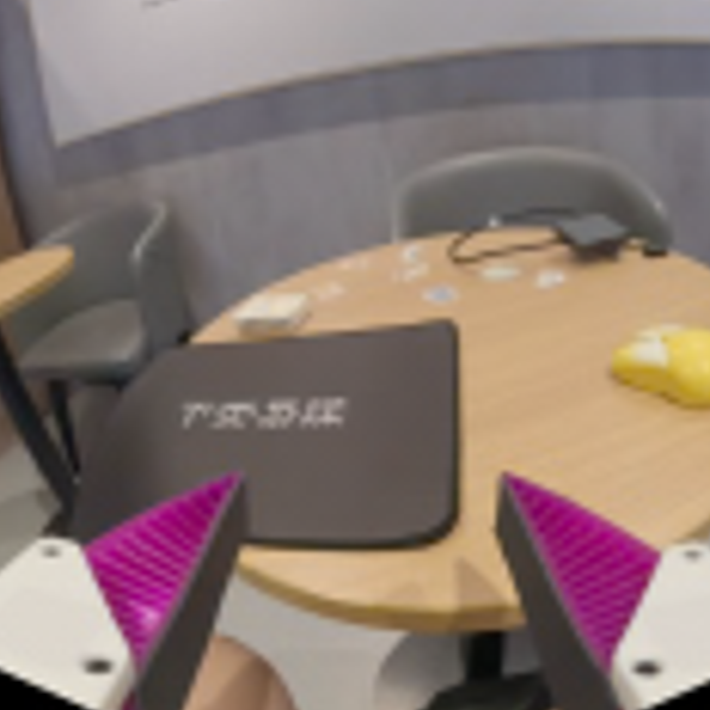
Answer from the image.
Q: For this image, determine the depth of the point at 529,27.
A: 118.3 centimetres
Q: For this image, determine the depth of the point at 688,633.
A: 6.9 centimetres
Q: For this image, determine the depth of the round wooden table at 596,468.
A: 28.5 centimetres
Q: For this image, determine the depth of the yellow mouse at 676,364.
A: 30.5 centimetres
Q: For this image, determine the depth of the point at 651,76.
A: 119.3 centimetres
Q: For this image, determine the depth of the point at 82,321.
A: 168.2 centimetres
